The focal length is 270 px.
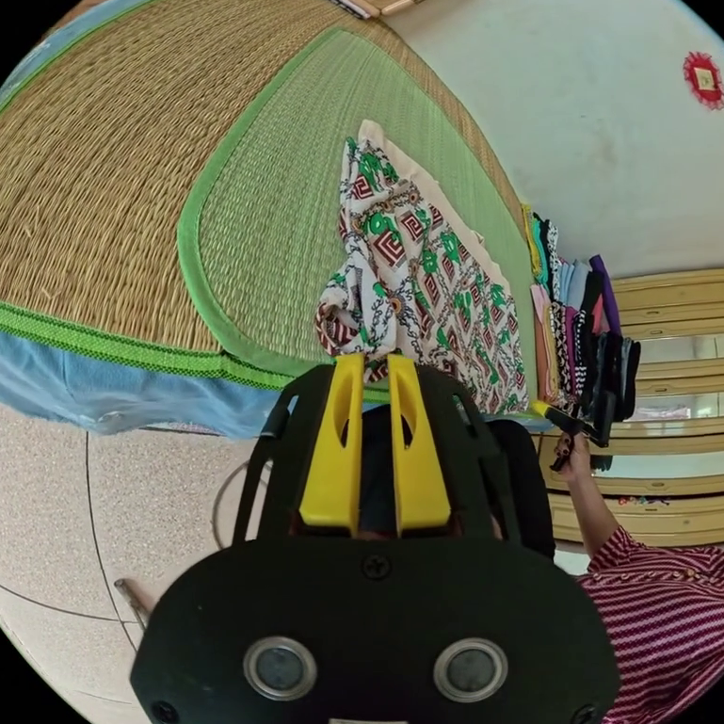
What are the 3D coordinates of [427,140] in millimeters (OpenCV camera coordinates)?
(148, -524, 484)

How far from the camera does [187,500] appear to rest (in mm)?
669

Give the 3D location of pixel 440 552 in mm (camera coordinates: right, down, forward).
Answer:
(17, 42, 48)

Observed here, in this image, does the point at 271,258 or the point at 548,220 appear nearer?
the point at 271,258

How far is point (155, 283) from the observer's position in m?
0.16

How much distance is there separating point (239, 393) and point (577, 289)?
1.79m

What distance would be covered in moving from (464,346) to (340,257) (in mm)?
286

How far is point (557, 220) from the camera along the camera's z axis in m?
1.19

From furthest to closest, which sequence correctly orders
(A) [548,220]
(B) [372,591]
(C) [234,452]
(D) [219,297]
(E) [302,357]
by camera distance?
1. (A) [548,220]
2. (C) [234,452]
3. (E) [302,357]
4. (D) [219,297]
5. (B) [372,591]

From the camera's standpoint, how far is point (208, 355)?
0.593 ft

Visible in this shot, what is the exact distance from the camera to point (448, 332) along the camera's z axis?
1.327 ft

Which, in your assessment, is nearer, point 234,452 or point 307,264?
point 307,264

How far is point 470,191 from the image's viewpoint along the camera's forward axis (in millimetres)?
621

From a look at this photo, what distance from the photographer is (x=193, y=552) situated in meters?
0.64

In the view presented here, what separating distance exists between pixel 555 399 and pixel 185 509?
143.4 cm

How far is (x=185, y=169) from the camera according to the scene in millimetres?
169

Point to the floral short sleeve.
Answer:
(411, 283)

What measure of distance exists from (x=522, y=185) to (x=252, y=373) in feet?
5.17

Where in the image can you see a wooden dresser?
(683, 405)
